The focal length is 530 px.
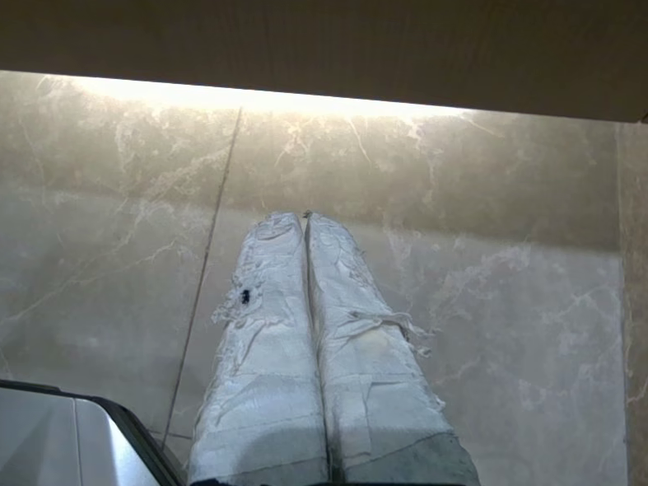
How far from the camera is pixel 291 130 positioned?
2.715 ft

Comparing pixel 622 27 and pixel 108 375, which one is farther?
pixel 108 375

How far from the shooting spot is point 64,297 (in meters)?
0.730

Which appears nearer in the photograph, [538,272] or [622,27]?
[622,27]

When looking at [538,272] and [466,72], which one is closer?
[466,72]

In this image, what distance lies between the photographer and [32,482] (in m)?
0.424

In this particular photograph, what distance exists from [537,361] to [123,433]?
504 mm

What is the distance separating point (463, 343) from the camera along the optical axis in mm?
706

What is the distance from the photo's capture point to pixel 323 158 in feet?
2.657

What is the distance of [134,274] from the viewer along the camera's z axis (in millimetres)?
743

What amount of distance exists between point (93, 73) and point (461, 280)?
0.536 m

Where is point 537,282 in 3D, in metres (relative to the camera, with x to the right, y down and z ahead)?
(0.275, 0.053, 0.737)

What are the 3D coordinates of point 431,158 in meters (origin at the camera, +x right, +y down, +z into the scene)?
(0.151, -0.122, 0.809)

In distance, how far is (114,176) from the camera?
0.801 meters

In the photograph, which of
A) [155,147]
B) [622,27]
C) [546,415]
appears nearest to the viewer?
[622,27]

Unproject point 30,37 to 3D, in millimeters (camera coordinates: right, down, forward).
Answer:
(-331, -233, 572)

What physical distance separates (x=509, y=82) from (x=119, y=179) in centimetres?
55.5

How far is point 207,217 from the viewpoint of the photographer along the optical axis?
2.542 feet

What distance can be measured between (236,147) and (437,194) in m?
0.305

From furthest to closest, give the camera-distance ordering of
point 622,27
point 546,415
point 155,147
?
point 155,147 > point 546,415 > point 622,27

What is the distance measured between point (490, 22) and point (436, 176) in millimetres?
321

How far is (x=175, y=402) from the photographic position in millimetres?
676

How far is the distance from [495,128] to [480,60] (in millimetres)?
308
